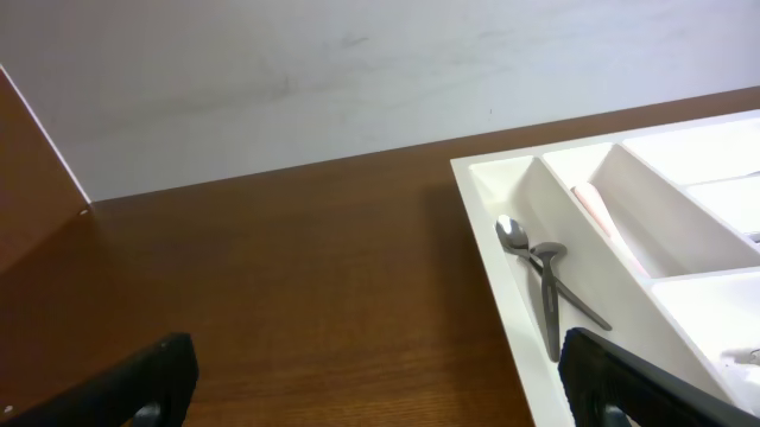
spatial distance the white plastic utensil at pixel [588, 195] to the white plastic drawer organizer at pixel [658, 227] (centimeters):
8
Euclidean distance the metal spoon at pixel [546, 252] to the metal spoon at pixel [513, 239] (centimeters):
3
